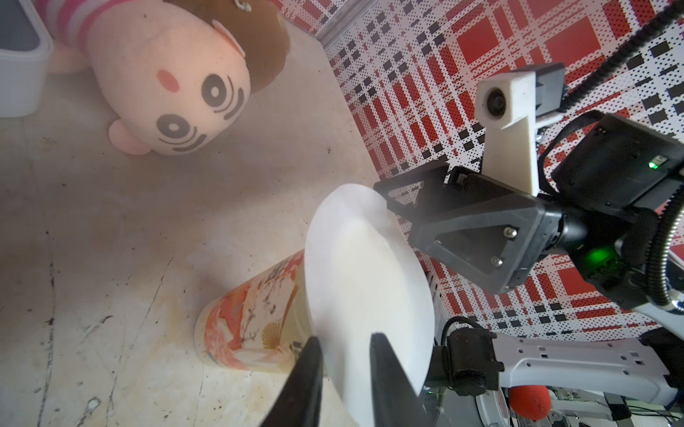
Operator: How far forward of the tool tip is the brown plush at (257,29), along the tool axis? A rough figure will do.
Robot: 11 inches.
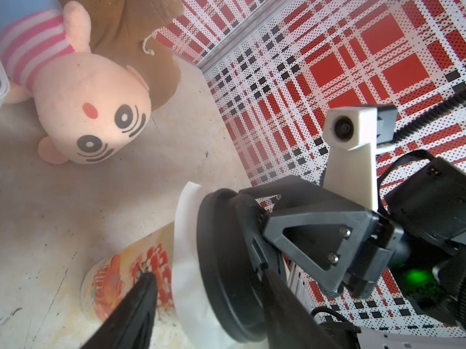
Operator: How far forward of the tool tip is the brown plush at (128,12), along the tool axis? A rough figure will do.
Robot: 9 inches.
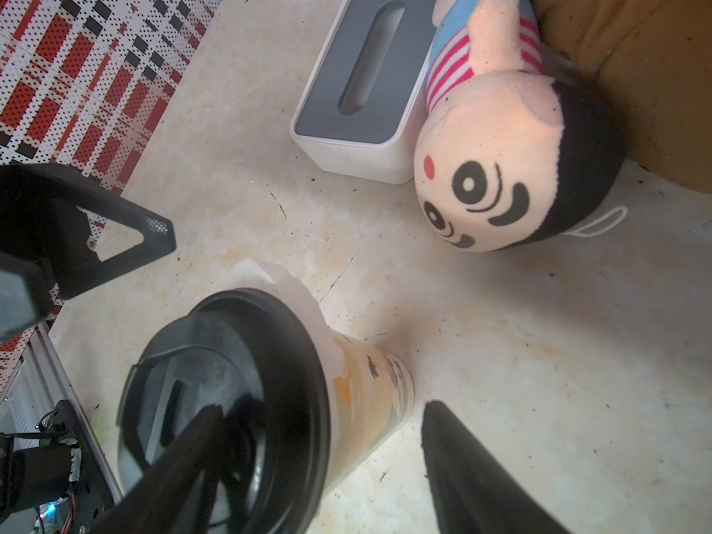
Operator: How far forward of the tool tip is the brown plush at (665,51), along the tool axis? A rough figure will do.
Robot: 5 inches.
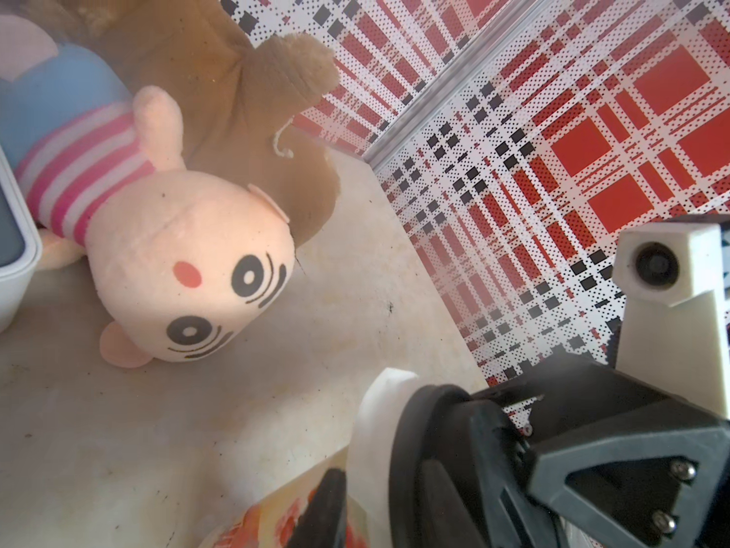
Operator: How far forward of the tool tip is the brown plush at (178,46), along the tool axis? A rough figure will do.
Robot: 7 inches.
